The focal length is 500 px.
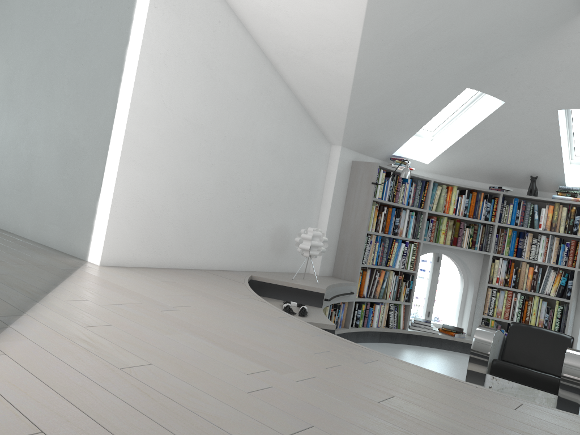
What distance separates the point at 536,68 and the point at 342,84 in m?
2.06

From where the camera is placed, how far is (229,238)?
463 centimetres

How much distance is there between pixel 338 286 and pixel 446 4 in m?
2.85

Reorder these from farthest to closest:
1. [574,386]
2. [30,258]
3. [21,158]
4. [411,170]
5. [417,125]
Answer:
1. [411,170]
2. [417,125]
3. [21,158]
4. [574,386]
5. [30,258]

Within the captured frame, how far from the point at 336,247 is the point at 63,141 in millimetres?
3088

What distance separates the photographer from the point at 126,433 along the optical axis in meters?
1.24

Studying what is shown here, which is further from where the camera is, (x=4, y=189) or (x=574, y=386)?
(x=4, y=189)

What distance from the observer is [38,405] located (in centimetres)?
130

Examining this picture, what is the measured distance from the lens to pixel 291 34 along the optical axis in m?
4.29

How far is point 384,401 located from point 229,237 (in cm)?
298

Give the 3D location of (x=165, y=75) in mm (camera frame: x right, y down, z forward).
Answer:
(-965, -984, 3879)

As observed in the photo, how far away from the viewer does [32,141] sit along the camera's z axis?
15.0ft

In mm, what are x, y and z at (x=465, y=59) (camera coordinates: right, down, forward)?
(1638, -1333, 4691)

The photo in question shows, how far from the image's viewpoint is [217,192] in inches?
175

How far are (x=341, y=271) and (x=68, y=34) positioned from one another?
3.65 meters

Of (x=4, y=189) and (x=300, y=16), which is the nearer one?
(x=300, y=16)

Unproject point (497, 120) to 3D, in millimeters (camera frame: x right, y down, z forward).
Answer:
(2350, -923, 5684)

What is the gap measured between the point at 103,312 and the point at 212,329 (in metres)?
0.51

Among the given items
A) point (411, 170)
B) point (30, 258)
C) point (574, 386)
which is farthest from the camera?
point (411, 170)

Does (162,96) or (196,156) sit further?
(196,156)

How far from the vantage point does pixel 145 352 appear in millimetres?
1888

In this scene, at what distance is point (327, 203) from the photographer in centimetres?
565

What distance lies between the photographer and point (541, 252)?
240 inches
